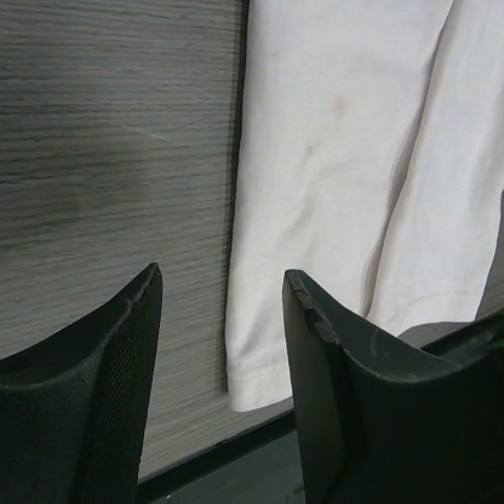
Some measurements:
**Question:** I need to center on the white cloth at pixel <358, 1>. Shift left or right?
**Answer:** right

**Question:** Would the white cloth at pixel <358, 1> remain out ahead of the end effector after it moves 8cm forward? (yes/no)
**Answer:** yes

